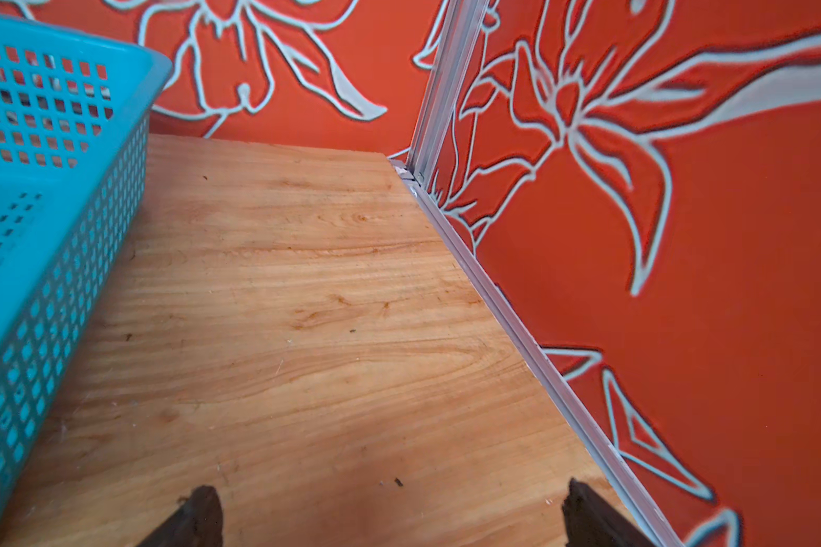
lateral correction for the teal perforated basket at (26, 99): Left.
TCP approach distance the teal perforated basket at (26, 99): 248 mm.
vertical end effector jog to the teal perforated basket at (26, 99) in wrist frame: Up: 94 mm.
